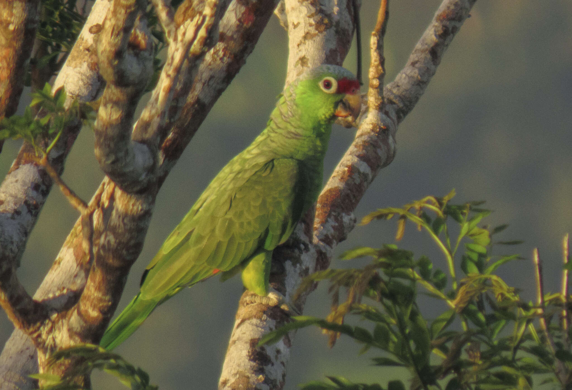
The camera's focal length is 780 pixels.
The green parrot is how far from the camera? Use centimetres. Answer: Approx. 68.6 centimetres
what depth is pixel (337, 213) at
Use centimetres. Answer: Approx. 72.7 centimetres
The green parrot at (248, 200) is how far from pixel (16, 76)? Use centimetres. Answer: Approx. 21.9 centimetres
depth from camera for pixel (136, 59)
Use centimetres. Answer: Approx. 48.1 centimetres
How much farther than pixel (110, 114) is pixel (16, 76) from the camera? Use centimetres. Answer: Approx. 14.4 centimetres
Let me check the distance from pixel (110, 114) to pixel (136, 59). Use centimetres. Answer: Approx. 4.1 centimetres
